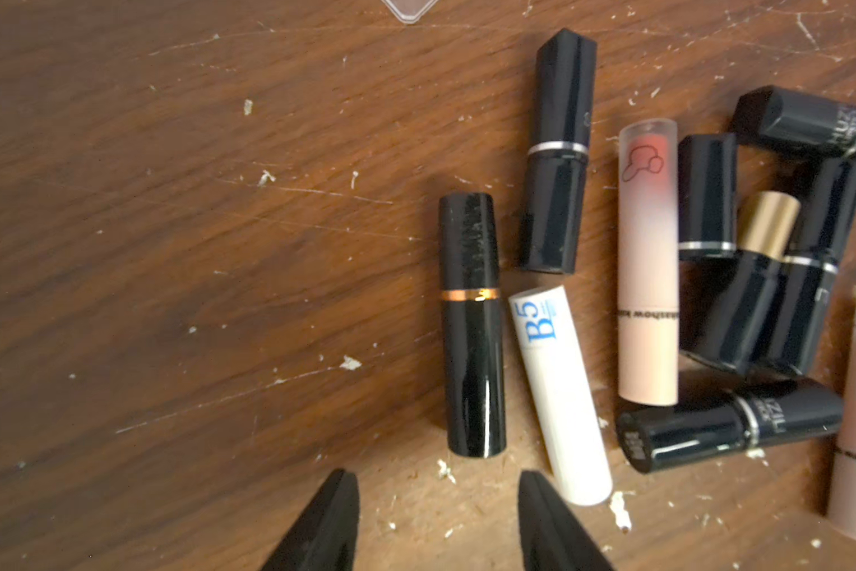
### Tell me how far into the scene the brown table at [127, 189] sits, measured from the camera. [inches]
It's roughly 5.1 in from the lens.

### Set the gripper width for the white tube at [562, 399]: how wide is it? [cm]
1.9 cm or so.

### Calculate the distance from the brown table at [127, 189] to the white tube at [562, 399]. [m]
Looks like 0.160 m.

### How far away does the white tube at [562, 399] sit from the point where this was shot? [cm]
It's 12.5 cm away.

